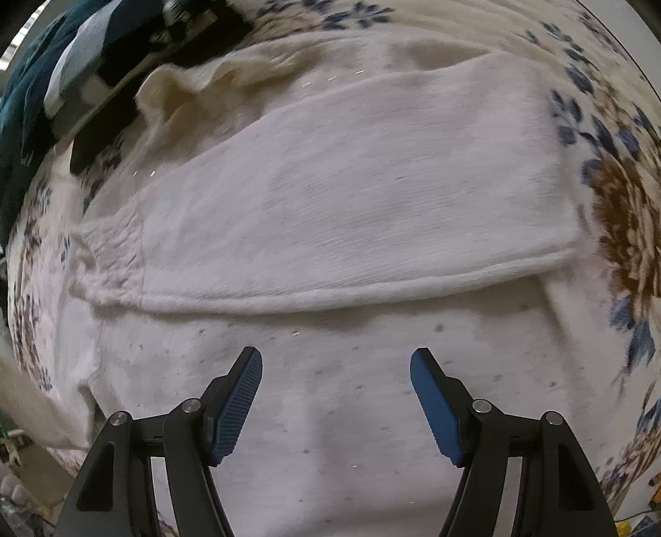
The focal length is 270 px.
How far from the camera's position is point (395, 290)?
0.375ft

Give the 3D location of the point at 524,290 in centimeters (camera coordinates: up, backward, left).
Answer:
(-0.9, -10.5, -9.5)

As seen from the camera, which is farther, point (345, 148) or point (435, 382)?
point (345, 148)

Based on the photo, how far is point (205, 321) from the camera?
154 millimetres

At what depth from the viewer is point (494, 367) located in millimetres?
101

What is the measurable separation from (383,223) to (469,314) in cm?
6.1

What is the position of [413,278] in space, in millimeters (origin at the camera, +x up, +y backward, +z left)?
(-4, -112, -36)

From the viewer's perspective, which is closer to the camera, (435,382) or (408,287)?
(435,382)

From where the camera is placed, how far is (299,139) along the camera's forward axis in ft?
0.506

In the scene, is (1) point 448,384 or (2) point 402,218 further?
(2) point 402,218

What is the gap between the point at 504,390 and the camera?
0.314 ft

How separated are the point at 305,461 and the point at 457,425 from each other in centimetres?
9.4

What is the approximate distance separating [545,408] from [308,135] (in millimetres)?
204

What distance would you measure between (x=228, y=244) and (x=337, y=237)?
71 millimetres

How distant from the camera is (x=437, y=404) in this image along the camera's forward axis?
0.245 ft

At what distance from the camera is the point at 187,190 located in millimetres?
182

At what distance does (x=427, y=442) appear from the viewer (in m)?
0.100

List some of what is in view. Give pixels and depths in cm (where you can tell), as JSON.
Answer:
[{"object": "floral cloth", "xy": [621, 230]}, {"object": "white garment", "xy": [338, 182], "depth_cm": 13.8}]
